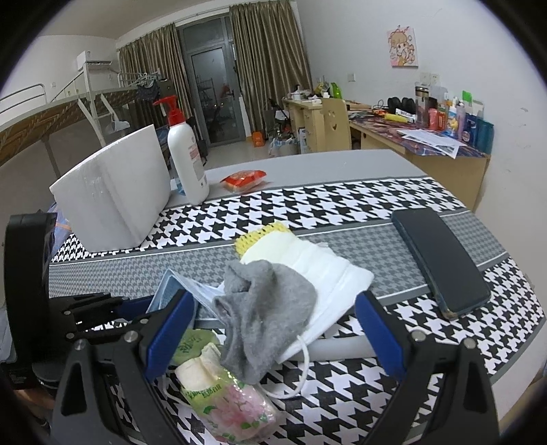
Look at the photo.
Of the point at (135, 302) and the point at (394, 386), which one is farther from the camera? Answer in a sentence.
Of the point at (394, 386) and the point at (135, 302), the one farther from the camera is the point at (135, 302).
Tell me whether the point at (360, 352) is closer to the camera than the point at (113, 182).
yes
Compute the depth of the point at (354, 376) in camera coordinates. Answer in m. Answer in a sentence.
The point at (354, 376) is at a depth of 0.12 meters.
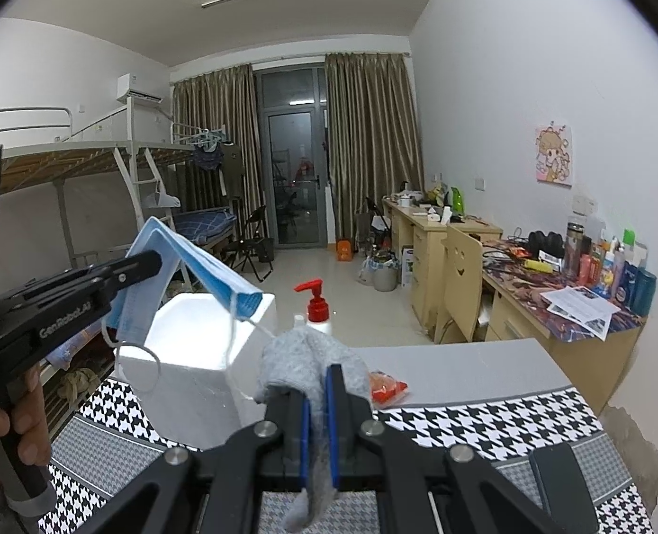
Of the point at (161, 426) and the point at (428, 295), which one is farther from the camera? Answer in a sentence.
Of the point at (428, 295) and the point at (161, 426), the one farther from the camera is the point at (428, 295).
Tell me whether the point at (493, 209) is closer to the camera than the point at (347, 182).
yes
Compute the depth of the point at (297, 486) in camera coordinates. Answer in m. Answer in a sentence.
The point at (297, 486) is at a depth of 0.06 meters.
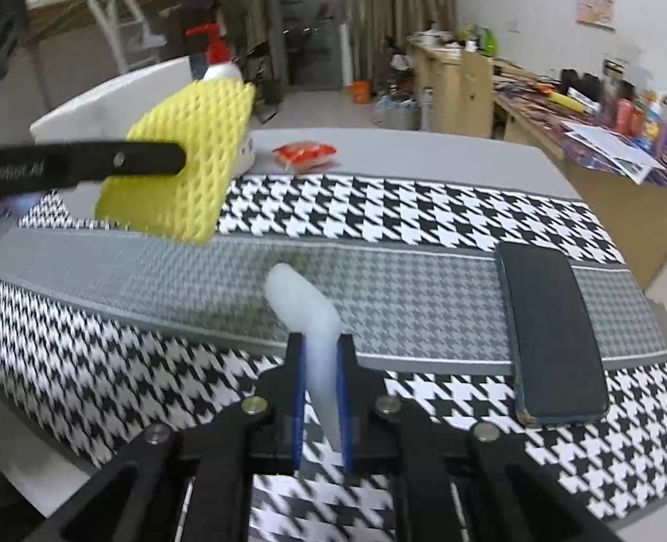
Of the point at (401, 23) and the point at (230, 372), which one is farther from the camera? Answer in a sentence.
Of the point at (230, 372) and the point at (401, 23), the one farther from the camera is the point at (401, 23).
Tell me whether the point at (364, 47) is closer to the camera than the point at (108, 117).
no
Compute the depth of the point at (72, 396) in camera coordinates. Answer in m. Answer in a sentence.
The point at (72, 396) is at a depth of 0.17 meters.
